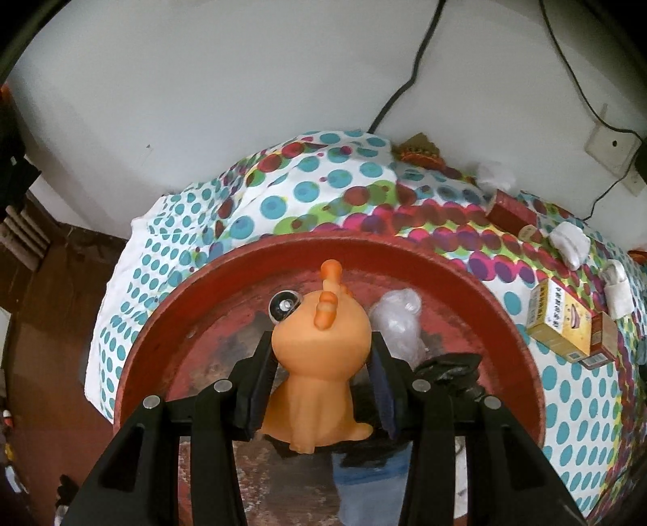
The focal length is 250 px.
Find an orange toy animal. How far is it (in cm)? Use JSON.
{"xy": [320, 364], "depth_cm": 9.3}
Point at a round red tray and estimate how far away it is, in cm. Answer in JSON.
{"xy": [404, 255], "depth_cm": 17.8}
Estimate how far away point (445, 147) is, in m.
0.26
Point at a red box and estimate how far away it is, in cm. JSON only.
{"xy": [510, 211], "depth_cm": 20.6}
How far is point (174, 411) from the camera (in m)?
0.07
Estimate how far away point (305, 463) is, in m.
0.14
